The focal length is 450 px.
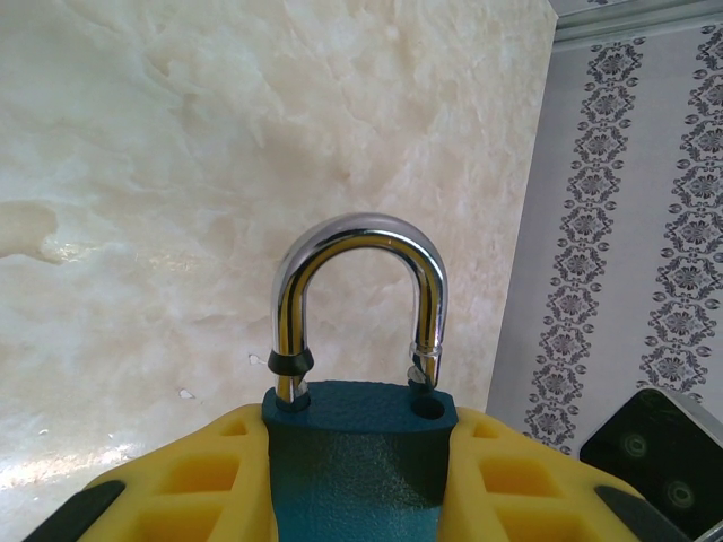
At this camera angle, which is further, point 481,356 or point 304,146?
point 481,356

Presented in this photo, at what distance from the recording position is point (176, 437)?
26.7cm

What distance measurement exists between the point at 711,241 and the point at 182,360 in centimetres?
63.4

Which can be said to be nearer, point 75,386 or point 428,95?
point 75,386

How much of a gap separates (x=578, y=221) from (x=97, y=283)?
2.107ft

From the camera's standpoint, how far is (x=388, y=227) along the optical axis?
0.244 feet

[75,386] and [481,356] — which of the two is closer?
[75,386]

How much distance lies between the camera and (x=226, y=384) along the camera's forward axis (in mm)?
289

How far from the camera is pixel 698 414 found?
146mm

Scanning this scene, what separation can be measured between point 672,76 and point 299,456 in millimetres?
754

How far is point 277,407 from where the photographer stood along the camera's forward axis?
83 millimetres

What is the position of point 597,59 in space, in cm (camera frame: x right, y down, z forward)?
(36.7, -32.6, 66.4)

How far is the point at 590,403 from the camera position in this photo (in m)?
0.623

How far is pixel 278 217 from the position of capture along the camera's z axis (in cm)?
30.3

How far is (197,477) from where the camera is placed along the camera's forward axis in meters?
0.069

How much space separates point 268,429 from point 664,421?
0.139m

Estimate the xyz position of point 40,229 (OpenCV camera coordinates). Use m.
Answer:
(-0.142, -0.020, 0.199)

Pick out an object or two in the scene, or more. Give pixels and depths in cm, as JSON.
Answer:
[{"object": "blue padlock", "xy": [359, 452], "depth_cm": 7.6}]
